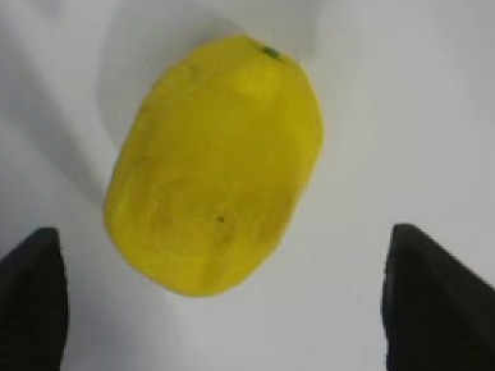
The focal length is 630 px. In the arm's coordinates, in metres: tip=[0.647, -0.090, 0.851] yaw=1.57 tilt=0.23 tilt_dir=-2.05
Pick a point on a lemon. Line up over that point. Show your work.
Lemon: at (221, 147)
Going straight down, the gripper lands at: (239, 219)
Error right in the picture ≈ -0.005 m
Error up in the picture ≈ 0.016 m
Picture right, in the arm's axes = (cos(yaw), sin(yaw)) = (cos(1.57), sin(1.57)) = (0.001, 1.000)
Picture up, in the arm's axes = (-sin(yaw), cos(yaw)) = (-1.000, 0.001)
Move = error right × picture right + error up × picture up = -0.005 × (0.001, 1.000) + 0.016 × (-1.000, 0.001) = (-0.016, -0.005) m
New position = tip + move = (0.647, -0.090) + (-0.016, -0.005) = (0.631, -0.095) m
Length of the move = √((-0.016)² + (-0.005)²) = 0.017 m
Lined up before moving (within 0.02 m)? 0.017 < 0.02, so yes
